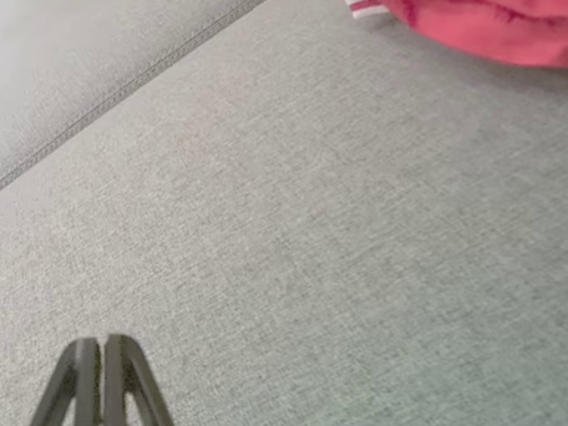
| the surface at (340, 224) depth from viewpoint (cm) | 22.4 |
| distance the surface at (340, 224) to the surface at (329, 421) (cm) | 7.4 |
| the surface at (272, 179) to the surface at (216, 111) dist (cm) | 8.4 |
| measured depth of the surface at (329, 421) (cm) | 17.1 |
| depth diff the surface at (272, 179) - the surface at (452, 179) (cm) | 3.7 |
